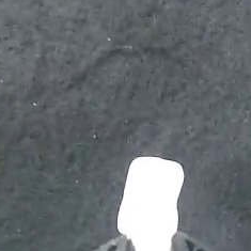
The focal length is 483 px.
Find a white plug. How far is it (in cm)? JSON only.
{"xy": [152, 199], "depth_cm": 13.8}
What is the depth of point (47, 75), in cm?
18.4
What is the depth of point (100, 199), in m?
0.181
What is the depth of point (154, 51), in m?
0.186
